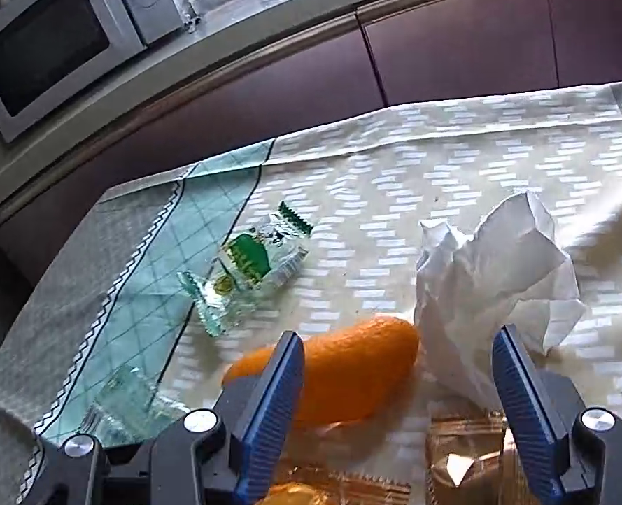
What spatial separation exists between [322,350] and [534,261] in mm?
83

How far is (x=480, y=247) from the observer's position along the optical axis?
135mm

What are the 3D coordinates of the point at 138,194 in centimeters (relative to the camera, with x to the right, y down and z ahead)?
(-18.1, -5.7, 41.7)

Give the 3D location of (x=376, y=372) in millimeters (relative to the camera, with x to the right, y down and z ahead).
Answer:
(24, 45, 157)

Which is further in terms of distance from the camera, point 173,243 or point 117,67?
point 117,67

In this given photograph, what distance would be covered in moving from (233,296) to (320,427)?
92 millimetres

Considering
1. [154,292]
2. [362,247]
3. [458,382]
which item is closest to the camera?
[458,382]

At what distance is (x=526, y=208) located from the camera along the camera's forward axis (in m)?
0.133

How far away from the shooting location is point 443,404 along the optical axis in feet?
0.501

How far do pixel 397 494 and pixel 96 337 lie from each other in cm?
23.6

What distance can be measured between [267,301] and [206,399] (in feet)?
0.208

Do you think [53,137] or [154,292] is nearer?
[154,292]

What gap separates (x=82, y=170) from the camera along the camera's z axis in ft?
1.962

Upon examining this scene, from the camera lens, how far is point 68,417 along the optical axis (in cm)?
23.1

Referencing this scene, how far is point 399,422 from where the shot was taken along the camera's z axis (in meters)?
0.156

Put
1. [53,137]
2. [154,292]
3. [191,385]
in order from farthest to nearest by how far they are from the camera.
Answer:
[53,137], [154,292], [191,385]

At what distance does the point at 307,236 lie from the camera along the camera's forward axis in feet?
0.815

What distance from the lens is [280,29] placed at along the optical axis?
541 mm

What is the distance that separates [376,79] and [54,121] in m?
0.543

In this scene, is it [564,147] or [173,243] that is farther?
[173,243]

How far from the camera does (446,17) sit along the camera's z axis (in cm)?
56.6

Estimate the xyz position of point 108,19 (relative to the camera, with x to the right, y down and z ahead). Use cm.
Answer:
(-38.2, -39.6, 62.2)

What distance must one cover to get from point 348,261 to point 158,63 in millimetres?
469
